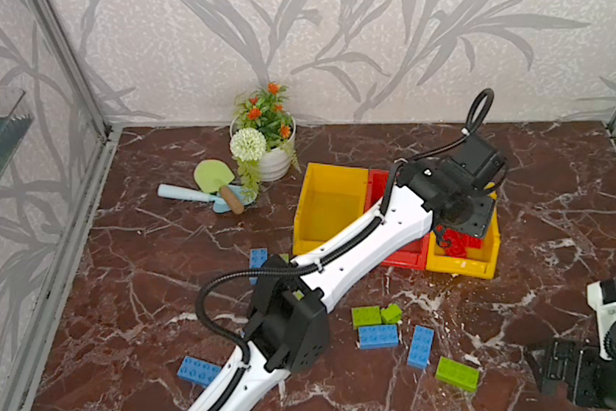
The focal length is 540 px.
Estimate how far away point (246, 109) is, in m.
1.037
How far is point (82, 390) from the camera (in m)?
0.866
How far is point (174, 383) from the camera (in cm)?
86.8
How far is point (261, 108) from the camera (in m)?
1.037
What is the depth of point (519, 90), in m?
1.212
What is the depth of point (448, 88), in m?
1.196
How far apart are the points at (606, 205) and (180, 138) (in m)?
0.918
